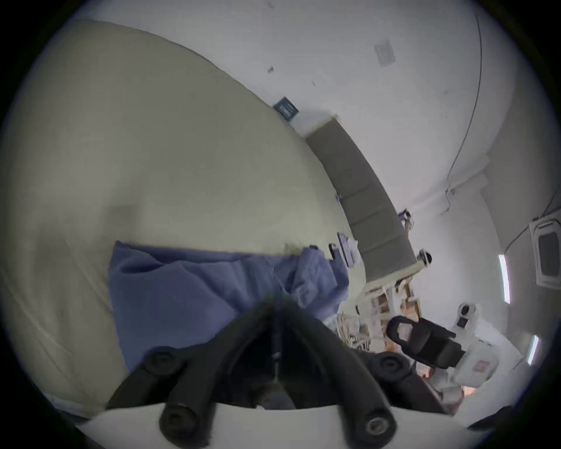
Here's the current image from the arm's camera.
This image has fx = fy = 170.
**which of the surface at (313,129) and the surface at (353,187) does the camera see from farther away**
That's the surface at (313,129).

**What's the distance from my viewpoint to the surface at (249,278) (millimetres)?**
Roughly 218 mm from the viewpoint.

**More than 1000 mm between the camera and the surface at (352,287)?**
nope

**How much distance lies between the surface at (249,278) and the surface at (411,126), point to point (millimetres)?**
My estimate is 2099 mm.

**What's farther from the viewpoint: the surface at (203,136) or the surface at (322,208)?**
The surface at (322,208) is the more distant one.

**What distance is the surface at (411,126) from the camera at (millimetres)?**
I'd say 1204 mm.

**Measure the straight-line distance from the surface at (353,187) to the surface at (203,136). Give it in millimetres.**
I'd say 845 mm.

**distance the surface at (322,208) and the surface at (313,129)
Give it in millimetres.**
Somewhere around 858 mm.

